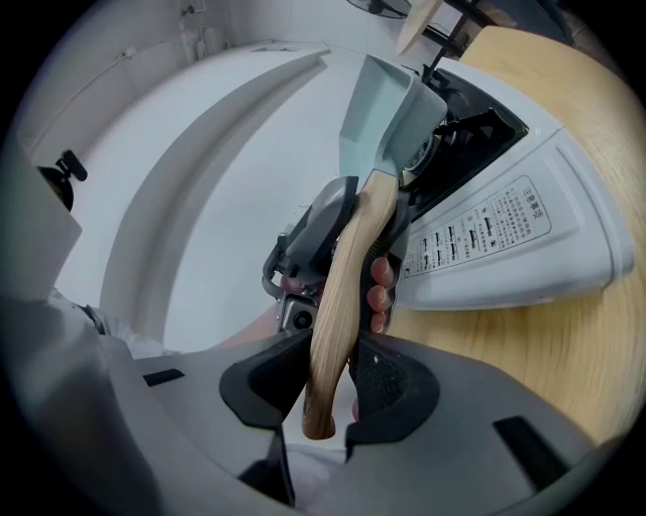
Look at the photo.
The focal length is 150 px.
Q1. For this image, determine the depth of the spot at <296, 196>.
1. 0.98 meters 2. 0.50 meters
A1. 2.

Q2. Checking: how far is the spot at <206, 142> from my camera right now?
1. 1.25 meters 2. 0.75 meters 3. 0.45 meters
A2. 3.

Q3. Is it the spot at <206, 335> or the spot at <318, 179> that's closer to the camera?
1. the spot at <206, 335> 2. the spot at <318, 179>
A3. 1.

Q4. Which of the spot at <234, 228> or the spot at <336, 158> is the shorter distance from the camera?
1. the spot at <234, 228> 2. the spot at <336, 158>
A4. 1.

